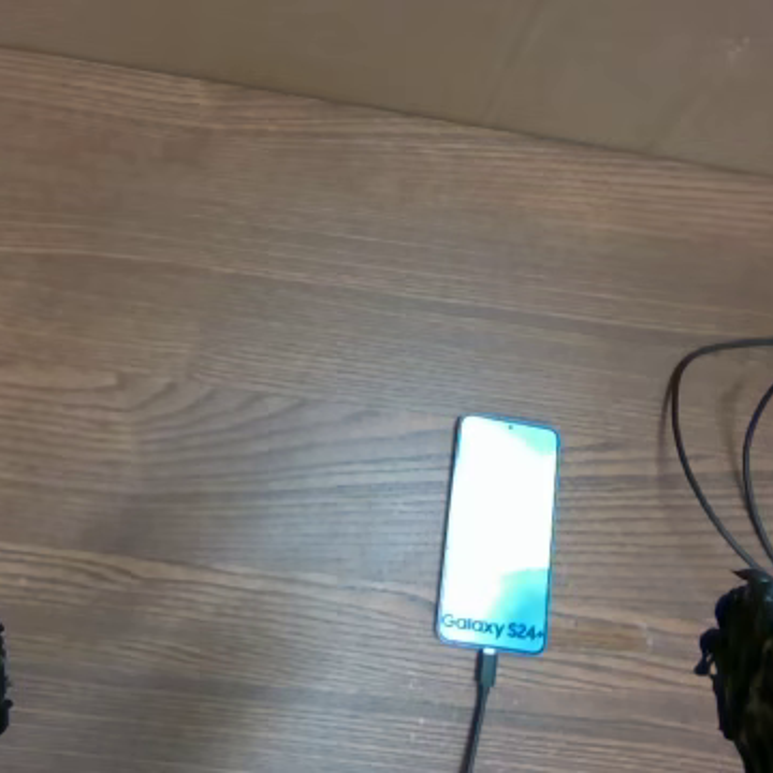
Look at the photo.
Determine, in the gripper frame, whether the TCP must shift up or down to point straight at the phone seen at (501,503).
down
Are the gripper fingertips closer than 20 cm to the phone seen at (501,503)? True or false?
false
